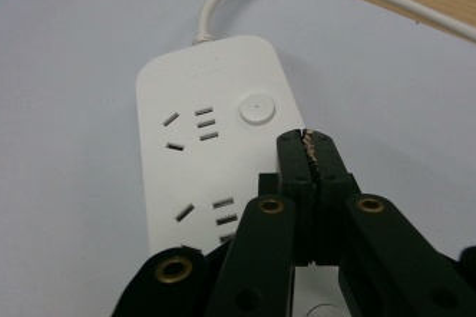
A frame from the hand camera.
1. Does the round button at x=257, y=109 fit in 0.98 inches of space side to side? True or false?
True.
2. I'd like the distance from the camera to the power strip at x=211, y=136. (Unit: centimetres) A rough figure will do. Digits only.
13
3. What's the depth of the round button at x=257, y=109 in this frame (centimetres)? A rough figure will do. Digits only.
13
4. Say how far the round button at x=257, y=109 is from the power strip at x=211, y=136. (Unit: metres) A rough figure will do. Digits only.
0.02
